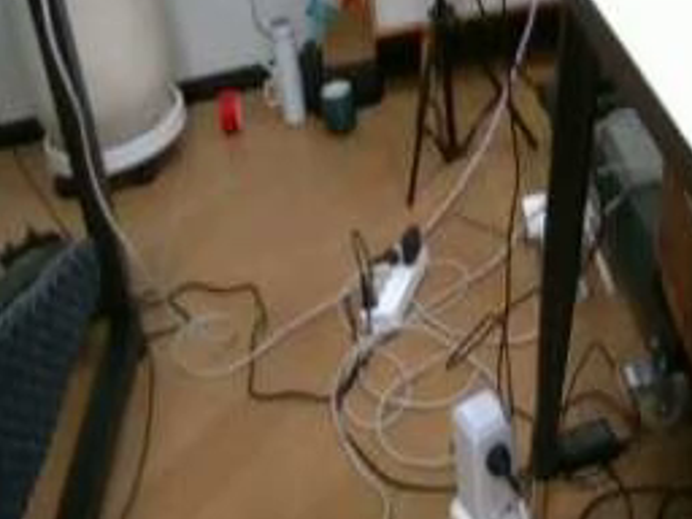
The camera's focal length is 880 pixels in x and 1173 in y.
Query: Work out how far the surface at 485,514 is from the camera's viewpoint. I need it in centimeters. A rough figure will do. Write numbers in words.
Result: One hundred twenty-seven centimetres.
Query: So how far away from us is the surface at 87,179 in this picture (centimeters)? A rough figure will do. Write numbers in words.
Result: One hundred sixty-three centimetres.
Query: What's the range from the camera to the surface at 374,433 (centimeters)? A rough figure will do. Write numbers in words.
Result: One hundred fifty-one centimetres.
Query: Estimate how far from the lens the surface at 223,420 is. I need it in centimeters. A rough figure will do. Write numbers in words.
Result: One hundred sixty-one centimetres.
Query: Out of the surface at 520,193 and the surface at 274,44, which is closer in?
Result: The surface at 520,193.
